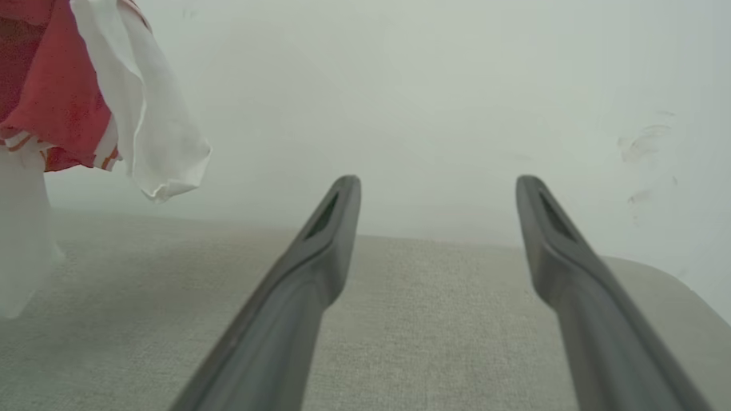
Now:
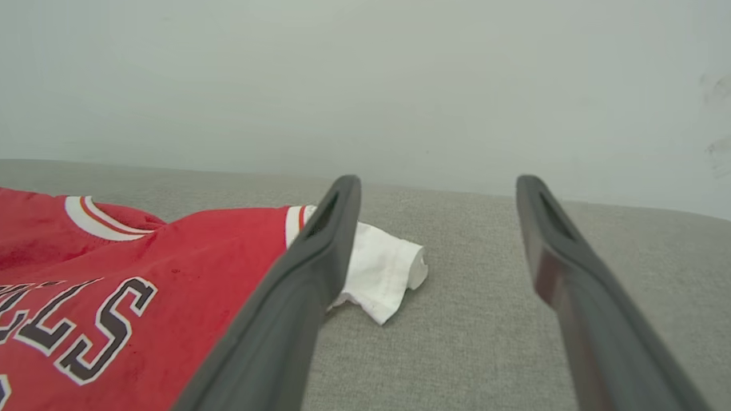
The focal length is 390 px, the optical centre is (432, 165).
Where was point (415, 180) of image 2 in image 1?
[367, 226]
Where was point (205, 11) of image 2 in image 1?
[170, 62]
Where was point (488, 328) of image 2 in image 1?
[422, 364]
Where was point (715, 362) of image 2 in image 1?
hidden
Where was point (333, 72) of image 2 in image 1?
[292, 124]
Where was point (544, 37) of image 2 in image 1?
[485, 101]
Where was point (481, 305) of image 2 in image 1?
[417, 344]
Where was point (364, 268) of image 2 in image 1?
hidden
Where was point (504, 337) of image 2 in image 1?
[435, 372]
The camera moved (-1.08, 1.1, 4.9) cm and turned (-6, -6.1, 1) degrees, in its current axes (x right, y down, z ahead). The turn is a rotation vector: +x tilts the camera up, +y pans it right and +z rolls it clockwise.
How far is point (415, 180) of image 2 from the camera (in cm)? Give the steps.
Match in image 1: (367, 226)
Lens distortion: small
With the camera's turn undone = (367, 226) rotated by (6, 6.1, -1) degrees = (410, 185)
Shift in x = 410 − 415 = -5 px, too small to triangulate
Depth ≈ 65.6 cm
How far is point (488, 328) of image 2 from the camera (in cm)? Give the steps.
Match in image 1: (422, 364)
Lens distortion: small
With the camera's turn undone = (422, 364) rotated by (6, 6.1, -1) degrees = (466, 315)
Shift in x = 466 − 488 = -22 px
Pixels from centre = 466 − 432 = 34 px
Depth = (focal length × move right − pixels from centre × move ahead) / shift = (390 × (-1.08) − 34 × 4.9) / (-22) = (-421.2 − 166.6) / (-22) = -587.8 / (-22) = 26.7 cm
